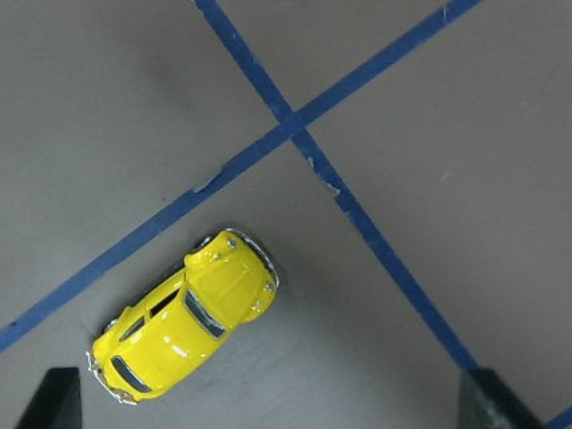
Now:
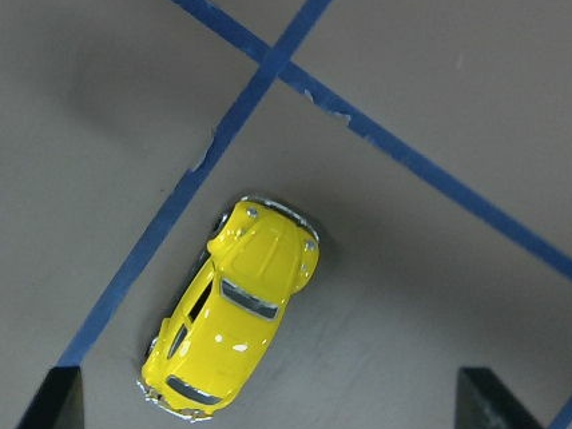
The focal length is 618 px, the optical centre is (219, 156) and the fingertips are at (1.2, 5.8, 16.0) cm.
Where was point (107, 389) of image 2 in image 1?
[58, 349]
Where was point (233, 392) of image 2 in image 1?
[163, 388]
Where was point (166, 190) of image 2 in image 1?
[167, 200]
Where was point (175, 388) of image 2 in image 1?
[117, 367]
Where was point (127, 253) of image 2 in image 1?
[116, 241]
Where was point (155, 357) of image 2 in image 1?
[109, 336]
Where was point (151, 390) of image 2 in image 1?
[95, 363]
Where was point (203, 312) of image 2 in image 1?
[162, 312]
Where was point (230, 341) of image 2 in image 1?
[176, 345]
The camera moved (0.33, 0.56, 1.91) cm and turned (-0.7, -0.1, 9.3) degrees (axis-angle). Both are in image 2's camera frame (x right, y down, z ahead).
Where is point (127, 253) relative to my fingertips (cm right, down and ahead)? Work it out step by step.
In image 1: (116, 241)
Lens distortion: small
Without the rotation = (116, 241) rotated by (0.7, 0.1, -9.3) degrees = (132, 249)
Parallax in x = 132 − 127 = 5 px, too small to triangulate
Depth by eye ≈ 30.2 cm
Right of the camera = (x − centre x) × depth / focal length = (127 − 219) × 30.2 / 618 = -4.5 cm
Down from the camera = (y − centre y) × depth / focal length = (253 − 156) × 30.2 / 618 = 4.7 cm
Offset = (right, down, depth) − fingertips = (-4.5, 4.7, 30.2) − (1.2, 5.8, 16.0) = (-5.7, -1.1, 14.2) cm
Would closing now pinch that exact spot? no
